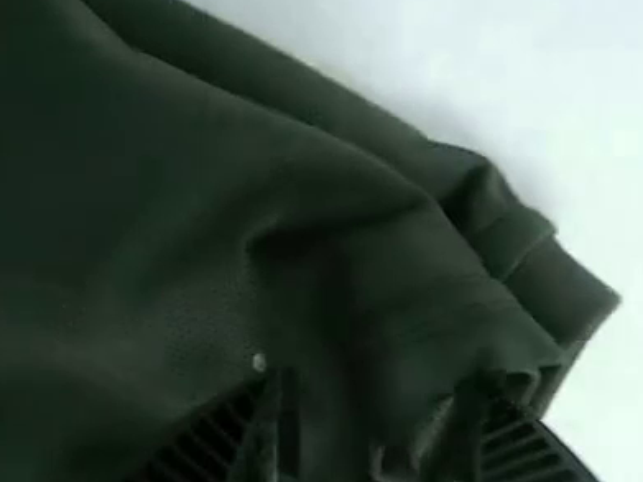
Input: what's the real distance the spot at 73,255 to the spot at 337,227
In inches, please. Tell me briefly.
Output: The distance is about 2.1 in.
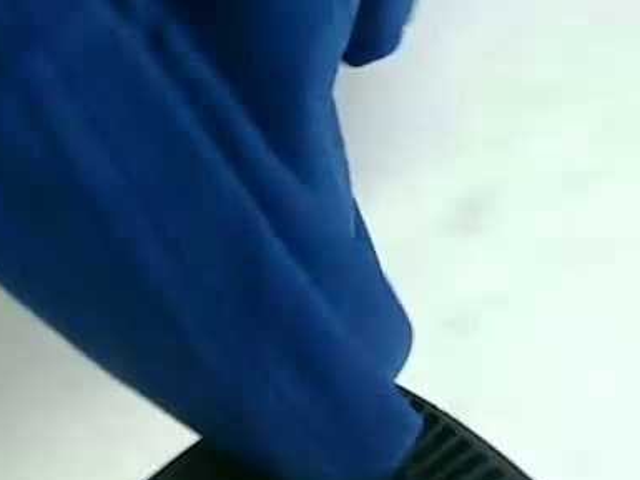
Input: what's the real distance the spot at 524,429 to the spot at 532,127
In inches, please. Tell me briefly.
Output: The distance is about 2.9 in.
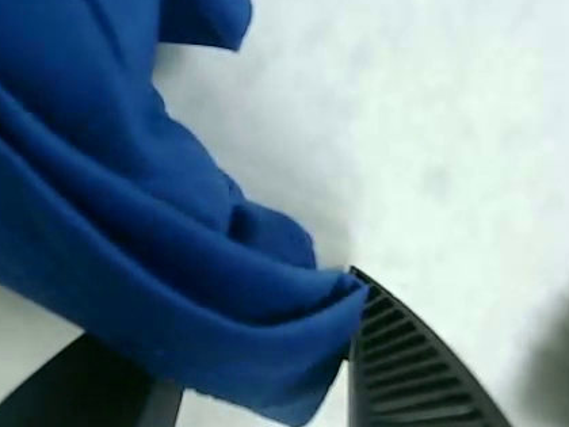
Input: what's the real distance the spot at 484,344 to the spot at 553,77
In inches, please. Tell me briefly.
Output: The distance is about 2.1 in.
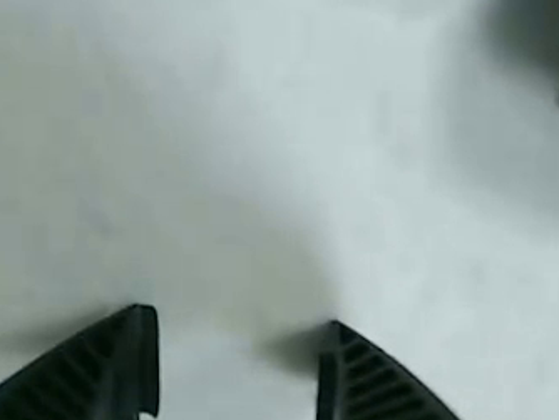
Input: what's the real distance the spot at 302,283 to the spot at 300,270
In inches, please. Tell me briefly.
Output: The distance is about 0.1 in.
